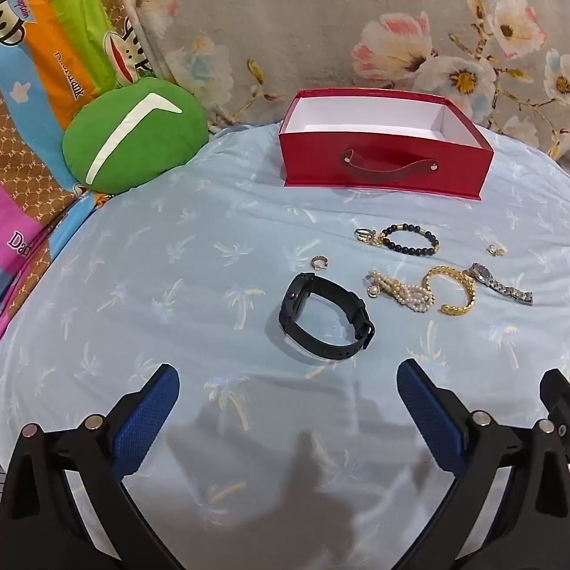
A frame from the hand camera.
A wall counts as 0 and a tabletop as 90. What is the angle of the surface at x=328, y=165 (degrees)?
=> about 7 degrees
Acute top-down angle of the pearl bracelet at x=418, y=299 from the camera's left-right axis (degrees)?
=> about 34 degrees
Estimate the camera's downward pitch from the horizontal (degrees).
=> about 49 degrees
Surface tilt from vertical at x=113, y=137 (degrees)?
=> about 33 degrees
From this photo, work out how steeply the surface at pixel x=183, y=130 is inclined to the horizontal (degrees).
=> about 75 degrees
